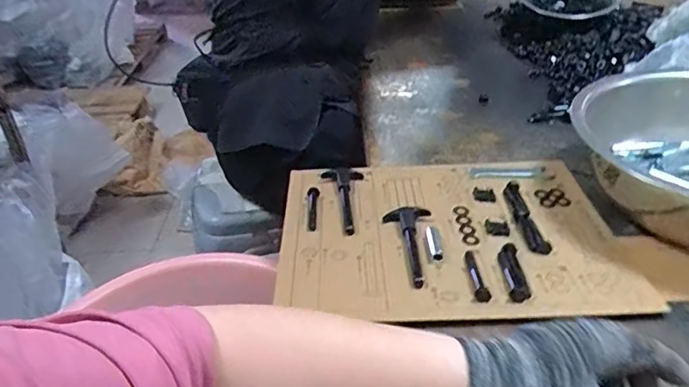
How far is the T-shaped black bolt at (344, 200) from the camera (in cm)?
70.9
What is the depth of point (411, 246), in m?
0.619
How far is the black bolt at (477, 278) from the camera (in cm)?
57.4
